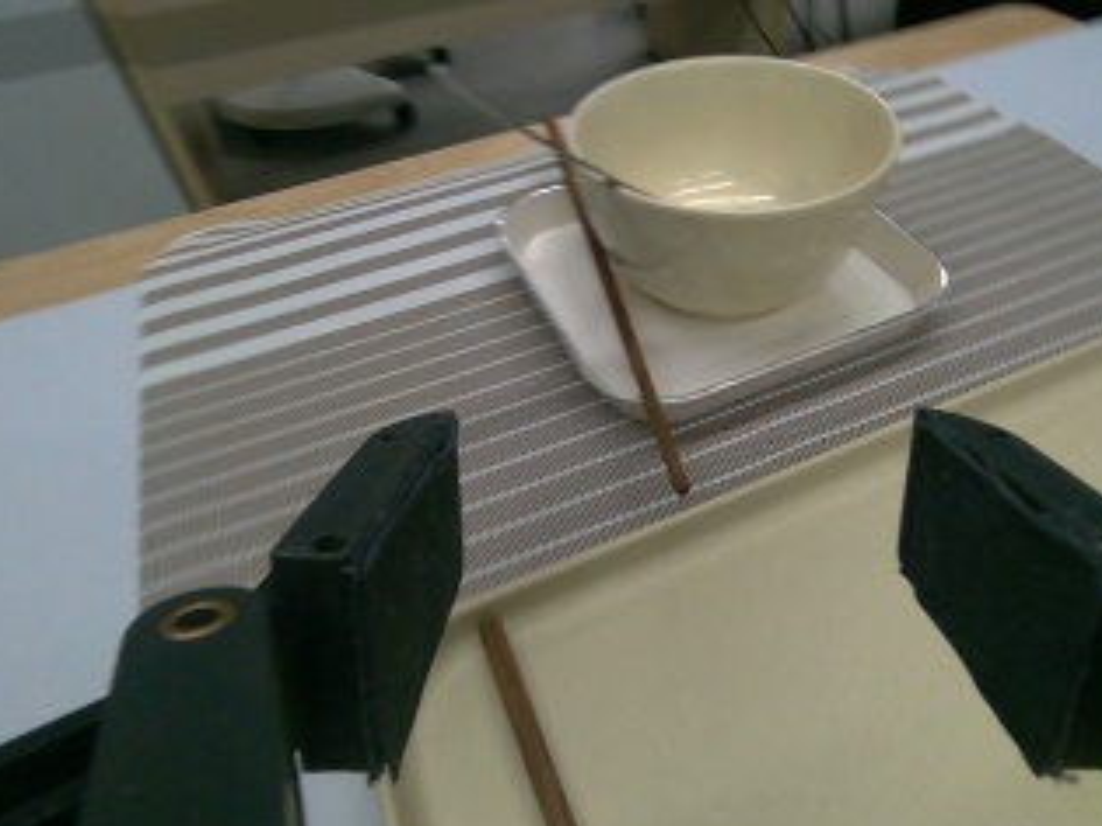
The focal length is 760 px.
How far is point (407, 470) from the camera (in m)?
0.09
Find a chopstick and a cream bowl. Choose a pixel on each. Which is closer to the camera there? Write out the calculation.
Chopstick: pixel (680, 481), depth: about 22.1 cm
Cream bowl: pixel (750, 141), depth: about 32.5 cm
Compare the depths: 22.1 < 32.5
Closer: chopstick
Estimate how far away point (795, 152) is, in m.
0.32
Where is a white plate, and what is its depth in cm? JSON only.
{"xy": [715, 358], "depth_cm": 28.7}
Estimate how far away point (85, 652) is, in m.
0.22
